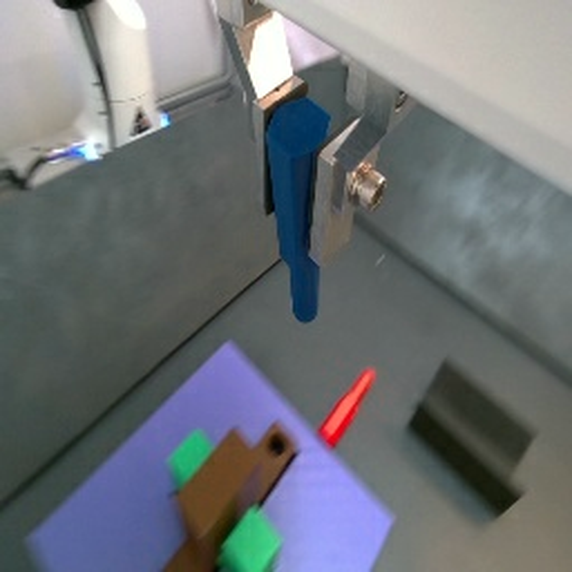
Does the camera see the point at (441, 367) at a greater distance than the point at (61, 117)? Write 1 for yes and 0 for no.
0
In this image, is the point at (99, 546) over 600 mm away from the camera? Write 1 for yes and 0 for no.
0
Can you tell how far the point at (358, 365) is from the camera in mm?
493 mm.
Less than 1300 mm from the camera: is that where the point at (139, 70) is? Write 1 for yes and 0 for no.
1
